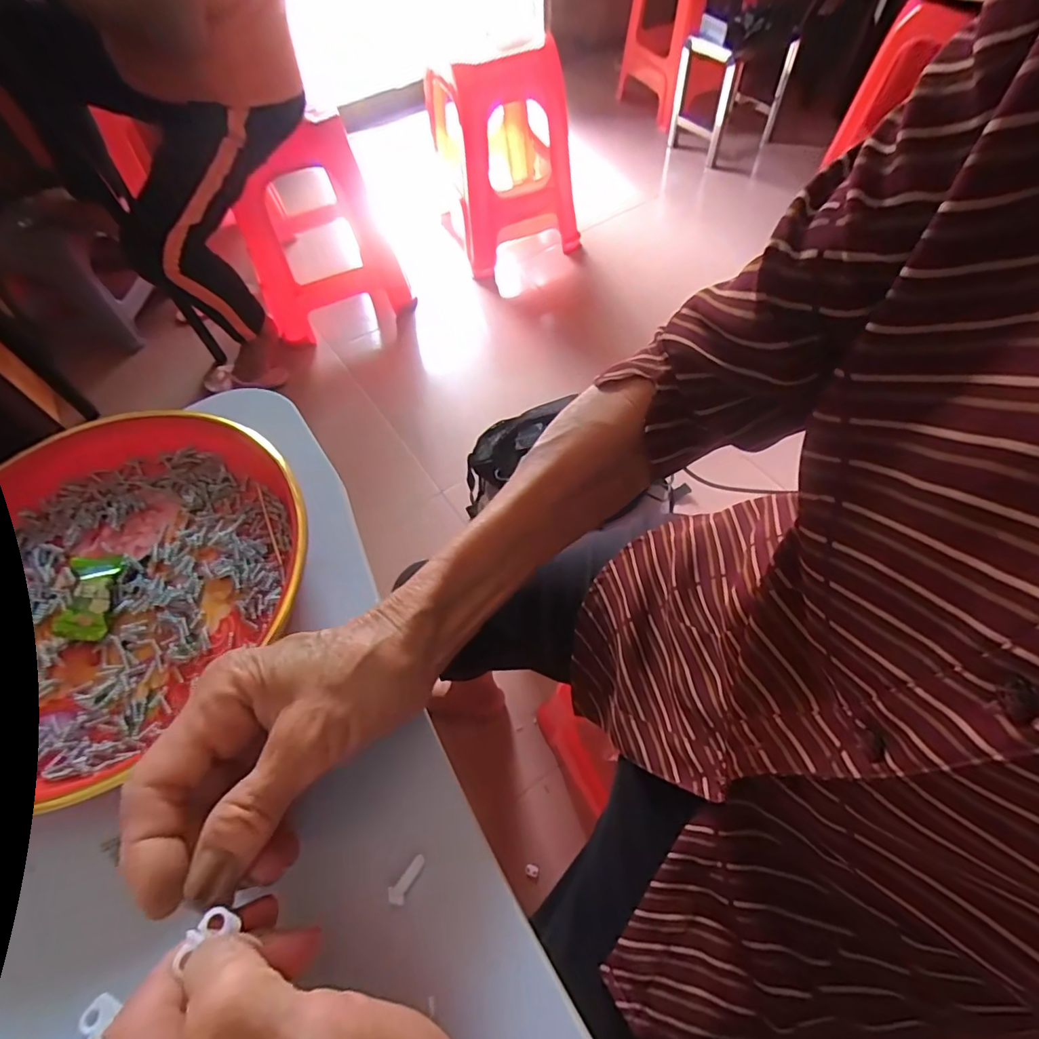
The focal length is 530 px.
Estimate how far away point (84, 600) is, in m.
0.274
